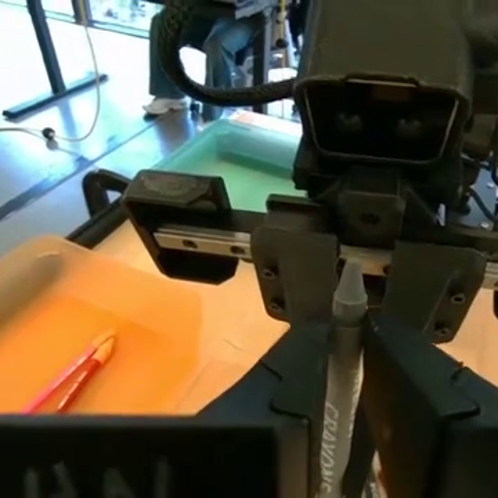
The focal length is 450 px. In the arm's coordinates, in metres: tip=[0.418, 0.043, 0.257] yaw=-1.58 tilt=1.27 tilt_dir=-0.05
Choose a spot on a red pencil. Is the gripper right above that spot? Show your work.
Red pencil: pixel (103, 353)
Going straight down, the gripper lands at: (346, 331)
Error right in the picture ≈ -0.163 m
Error up in the picture ≈ 0.185 m, after correcting for the viewing angle (in raw pixels, the point is below the landing spot)
Picture right, in the arm's axes = (cos(yaw), sin(yaw)) = (cos(-1.58), sin(-1.58)) = (-0.009, -1.000)
Picture up, in the arm's axes = (-sin(yaw), cos(yaw)) = (1.000, -0.009)
Move = error right * picture right + error up * picture up = -0.163 * (-0.009, -1.000) + 0.185 * (1.000, -0.009) = (0.186, 0.161) m
Target = tip + move = (0.418, 0.043) + (0.186, 0.161) = (0.604, 0.204) m
Distance to move = sqrt(0.186^2 + 0.161^2) = 0.246 m
Lined up (within 0.02 m)? 0.246 >= 0.02, so no
